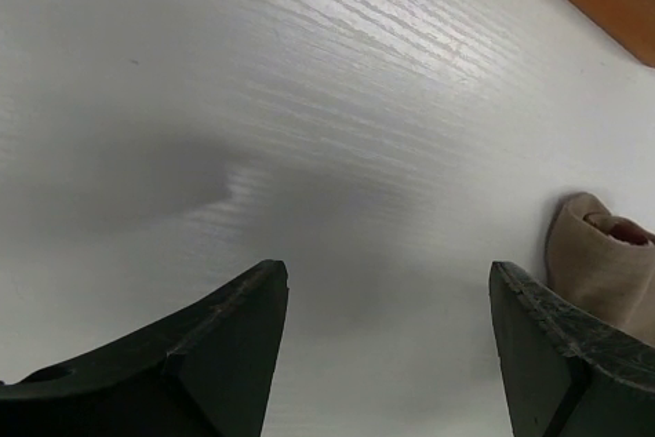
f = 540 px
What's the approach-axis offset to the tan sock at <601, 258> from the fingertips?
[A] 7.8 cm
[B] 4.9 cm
B
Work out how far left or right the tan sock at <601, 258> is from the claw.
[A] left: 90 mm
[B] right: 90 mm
B
